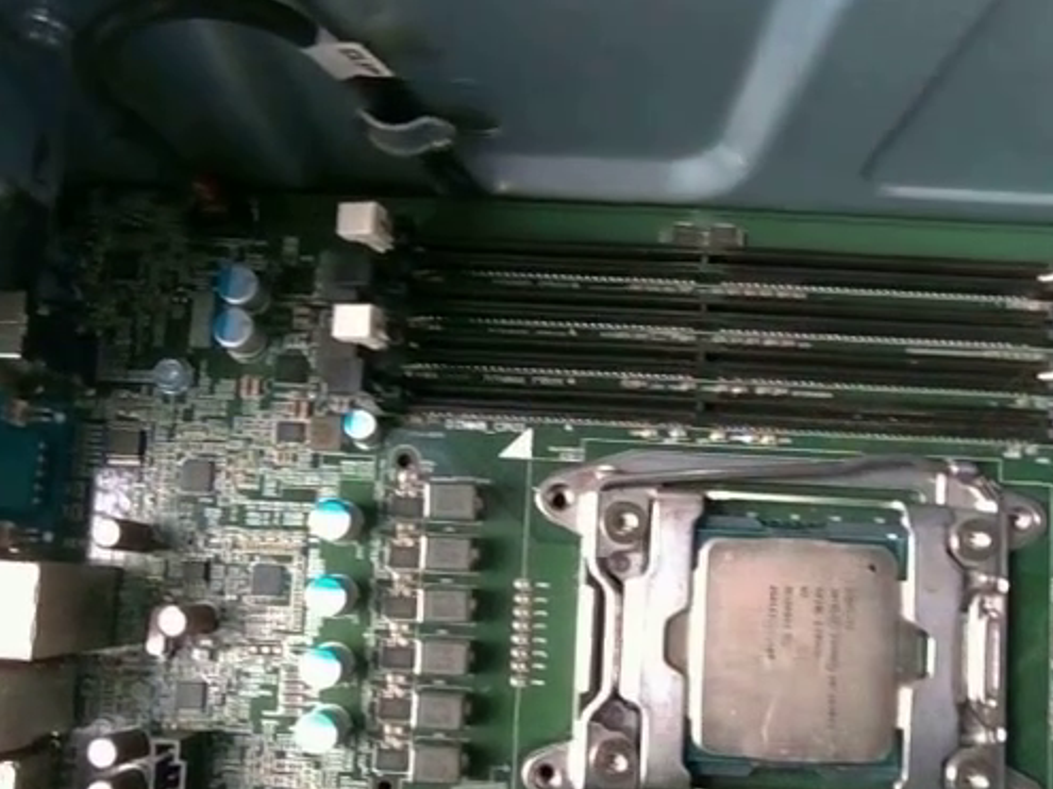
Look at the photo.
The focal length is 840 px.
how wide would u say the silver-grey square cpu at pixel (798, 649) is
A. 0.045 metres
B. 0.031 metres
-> A
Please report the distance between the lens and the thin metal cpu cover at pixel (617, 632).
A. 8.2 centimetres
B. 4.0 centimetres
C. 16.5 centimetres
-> C
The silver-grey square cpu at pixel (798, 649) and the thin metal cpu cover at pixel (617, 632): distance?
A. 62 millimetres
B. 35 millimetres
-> B
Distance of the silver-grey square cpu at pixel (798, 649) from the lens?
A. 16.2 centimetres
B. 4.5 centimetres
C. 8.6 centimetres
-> A
